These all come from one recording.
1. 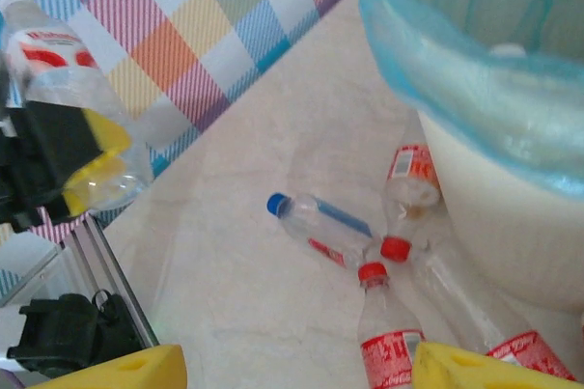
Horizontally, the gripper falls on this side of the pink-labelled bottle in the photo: left
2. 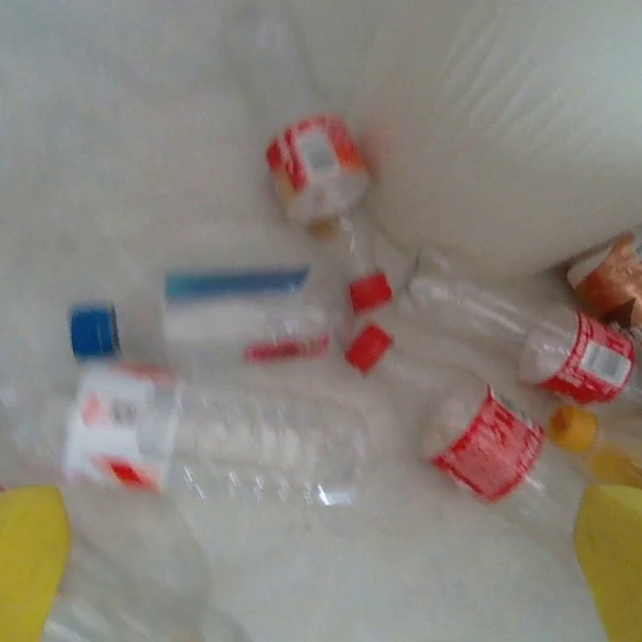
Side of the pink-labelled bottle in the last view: right.
